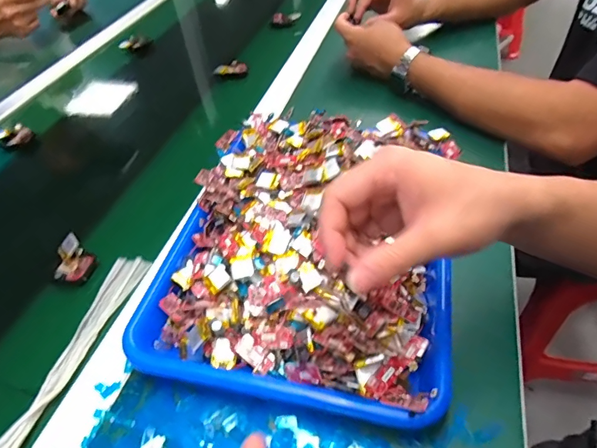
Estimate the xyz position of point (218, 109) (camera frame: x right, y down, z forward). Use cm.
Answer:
(-24.8, -35.4, 131.4)

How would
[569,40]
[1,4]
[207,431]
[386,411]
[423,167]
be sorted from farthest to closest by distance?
[1,4], [569,40], [207,431], [386,411], [423,167]

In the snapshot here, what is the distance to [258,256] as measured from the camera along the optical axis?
0.375 m

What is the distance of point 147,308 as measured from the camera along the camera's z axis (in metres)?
0.350

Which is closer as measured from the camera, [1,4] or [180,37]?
[1,4]

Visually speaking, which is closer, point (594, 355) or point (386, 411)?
point (386, 411)

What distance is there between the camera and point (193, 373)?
0.313 m

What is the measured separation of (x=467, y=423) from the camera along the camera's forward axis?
30.6cm

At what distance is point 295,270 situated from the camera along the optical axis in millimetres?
340

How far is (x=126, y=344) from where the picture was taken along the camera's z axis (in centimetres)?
32.9

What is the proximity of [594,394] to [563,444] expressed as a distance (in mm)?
639

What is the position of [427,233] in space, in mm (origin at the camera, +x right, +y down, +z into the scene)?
(73, 5, 239)

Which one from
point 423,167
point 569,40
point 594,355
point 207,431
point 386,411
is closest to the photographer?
point 423,167

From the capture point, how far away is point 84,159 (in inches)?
43.66

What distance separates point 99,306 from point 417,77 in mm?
471

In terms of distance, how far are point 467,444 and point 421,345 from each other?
0.071 m

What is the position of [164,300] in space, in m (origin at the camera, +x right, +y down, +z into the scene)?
(-0.113, 0.064, 0.358)

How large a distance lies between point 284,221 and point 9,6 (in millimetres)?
780

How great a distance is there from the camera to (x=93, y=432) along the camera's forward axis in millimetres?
315

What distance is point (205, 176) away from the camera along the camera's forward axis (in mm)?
443

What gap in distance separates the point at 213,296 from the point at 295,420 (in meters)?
0.119

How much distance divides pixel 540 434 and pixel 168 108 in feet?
3.994

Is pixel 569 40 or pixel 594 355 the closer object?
pixel 569 40
